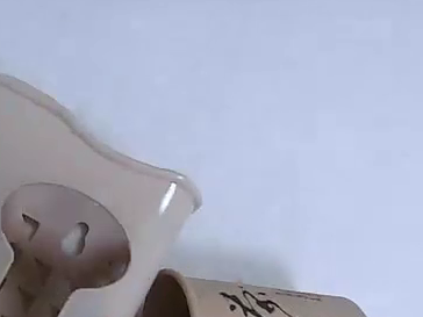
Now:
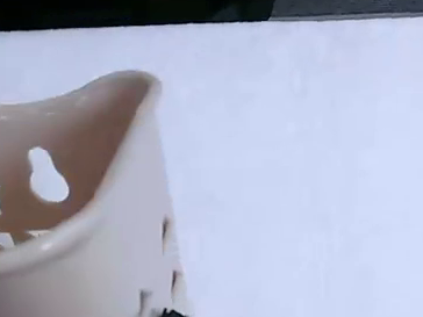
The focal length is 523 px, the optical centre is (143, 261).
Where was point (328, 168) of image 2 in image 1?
[371, 74]
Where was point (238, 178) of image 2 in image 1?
[290, 50]
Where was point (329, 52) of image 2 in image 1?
out of view
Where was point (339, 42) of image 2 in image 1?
out of view
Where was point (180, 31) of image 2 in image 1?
out of view
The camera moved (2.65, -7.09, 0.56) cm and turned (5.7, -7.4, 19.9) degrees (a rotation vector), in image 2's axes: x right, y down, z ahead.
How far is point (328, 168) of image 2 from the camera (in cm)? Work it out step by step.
Match in image 1: (371, 74)
Lens distortion: small
Corrected for the turn = (371, 74) rotated by (-5.7, 7.4, -19.9) degrees = (372, 43)
Shift in y = 43 - 168 = -125 px
Pixels from centre = 43 - 261 = -218 px
Depth = (focal length * move down - pixels from centre * move ahead) / shift = (523 * (-7.09) - (-218) * 0.56) / (-125) = (-3708.07 - (-122.08)) / (-125) = -3585.99 / (-125) = 28.7 cm
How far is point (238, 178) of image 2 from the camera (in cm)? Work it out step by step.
Match in image 1: (290, 50)
Lens distortion: small
Corrected for the turn = (290, 50) rotated by (-5.7, 7.4, -19.9) degrees = (284, 53)
Shift in y = 53 - 178 = -125 px
Pixels from centre = 53 - 261 = -208 px
Depth = (focal length * move down - pixels from centre * move ahead) / shift = (523 * (-7.09) - (-208) * 0.56) / (-125) = (-3708.07 - (-116.48)) / (-125) = -3591.59 / (-125) = 28.7 cm
